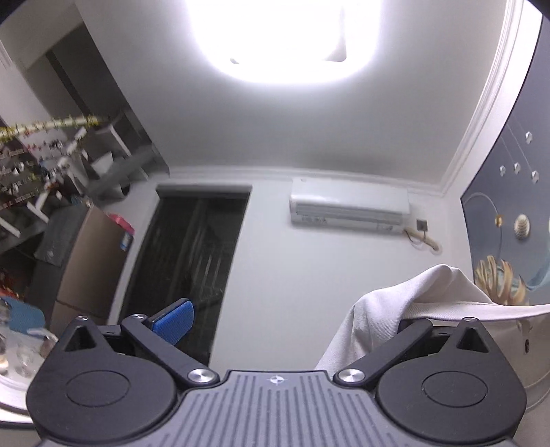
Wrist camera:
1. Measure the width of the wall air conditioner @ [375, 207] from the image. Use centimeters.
32.4
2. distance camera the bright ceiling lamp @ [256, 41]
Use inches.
38.5
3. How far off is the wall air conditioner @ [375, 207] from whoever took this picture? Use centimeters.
157.6
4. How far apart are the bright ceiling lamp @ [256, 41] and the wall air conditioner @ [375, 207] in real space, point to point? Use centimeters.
120.6
